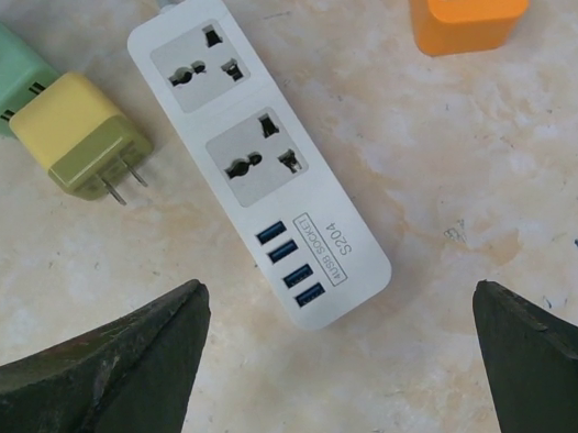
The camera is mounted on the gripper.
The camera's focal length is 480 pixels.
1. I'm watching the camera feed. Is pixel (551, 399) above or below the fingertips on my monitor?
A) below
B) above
A)
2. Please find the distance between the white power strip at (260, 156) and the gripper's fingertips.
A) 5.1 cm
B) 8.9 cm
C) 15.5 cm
B)
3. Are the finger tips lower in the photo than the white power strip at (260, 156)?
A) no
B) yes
B)
